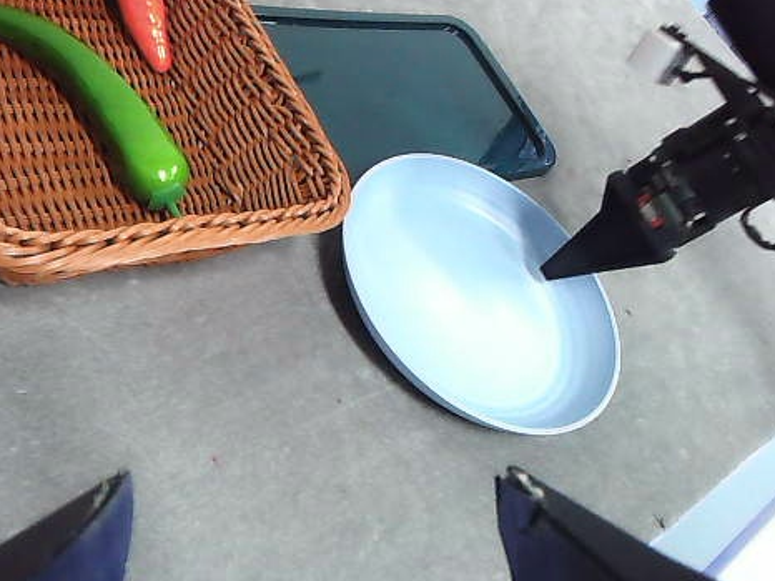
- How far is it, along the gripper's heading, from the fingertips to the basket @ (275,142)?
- 11.8 in
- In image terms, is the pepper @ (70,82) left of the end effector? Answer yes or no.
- Yes
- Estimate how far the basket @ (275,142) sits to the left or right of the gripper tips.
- 0.9 in left
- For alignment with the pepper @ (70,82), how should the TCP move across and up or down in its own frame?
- 4.9 in left, 2.4 in up
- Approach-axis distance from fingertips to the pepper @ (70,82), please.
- 11.2 in
